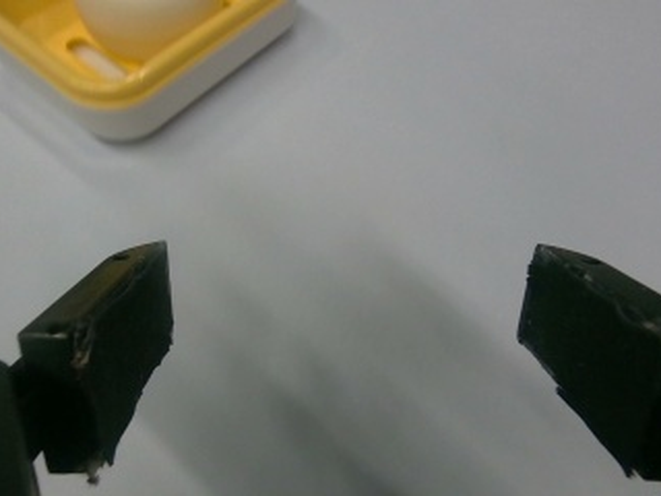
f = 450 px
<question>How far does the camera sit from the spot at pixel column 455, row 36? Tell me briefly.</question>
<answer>Around 268 millimeters.</answer>
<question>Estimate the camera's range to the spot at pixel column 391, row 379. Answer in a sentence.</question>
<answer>The spot at pixel column 391, row 379 sits about 171 millimeters away.</answer>
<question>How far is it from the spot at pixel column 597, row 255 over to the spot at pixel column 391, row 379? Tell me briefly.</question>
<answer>About 118 millimeters.</answer>
